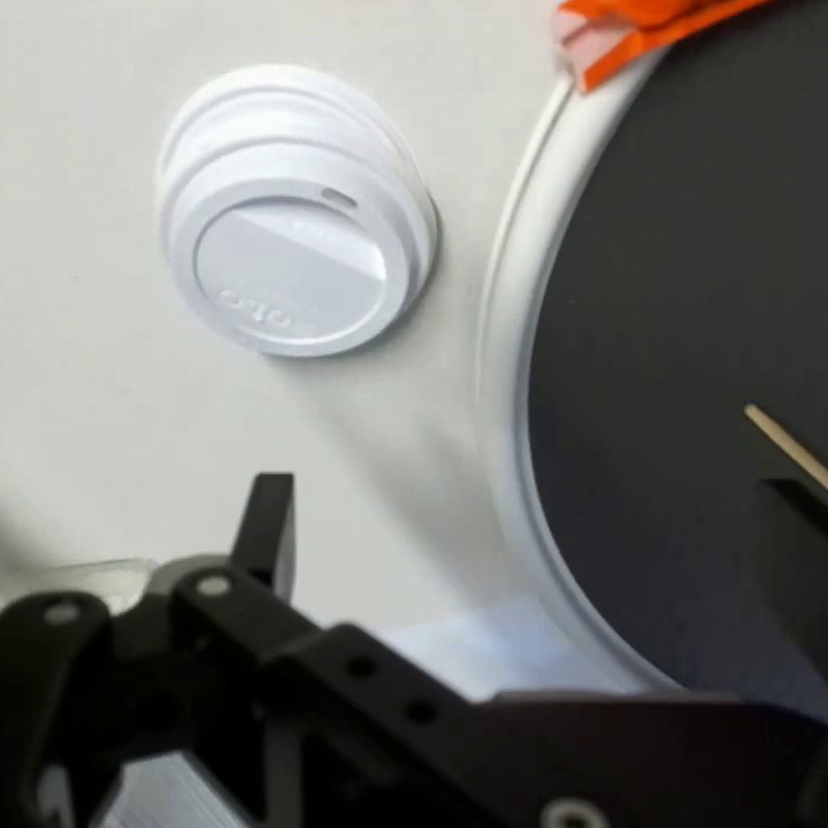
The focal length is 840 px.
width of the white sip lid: 8.3 cm
